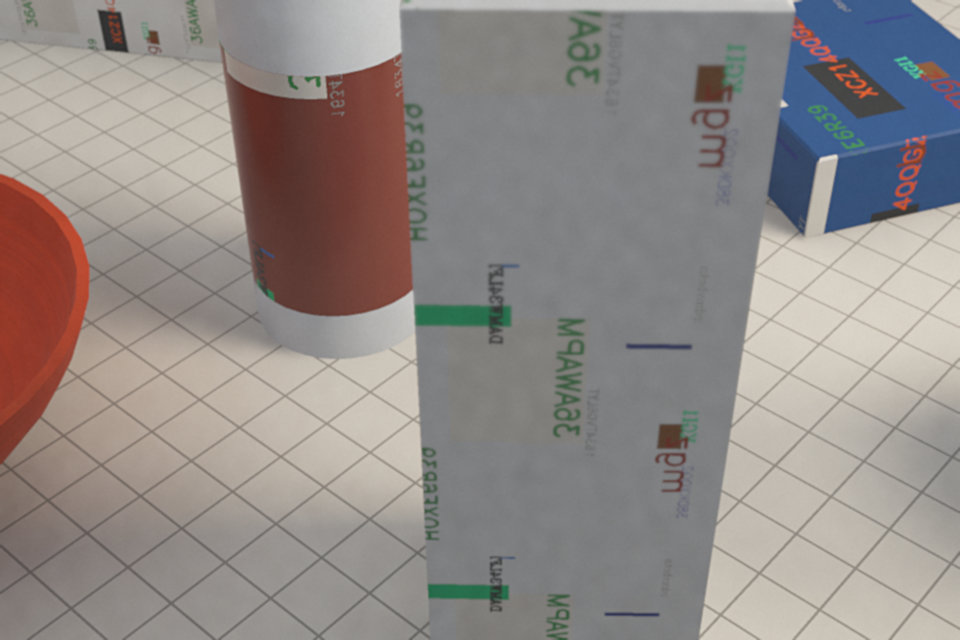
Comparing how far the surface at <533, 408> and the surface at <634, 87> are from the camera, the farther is the surface at <533, 408>.
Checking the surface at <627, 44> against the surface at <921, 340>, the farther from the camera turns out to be the surface at <921, 340>.
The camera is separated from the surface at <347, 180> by 33.5 cm.
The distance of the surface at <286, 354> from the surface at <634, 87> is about 23.4 cm.
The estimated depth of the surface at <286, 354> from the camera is 37.3 cm.
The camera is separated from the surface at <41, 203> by 35.4 cm.
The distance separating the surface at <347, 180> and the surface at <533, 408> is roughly 16.2 cm.
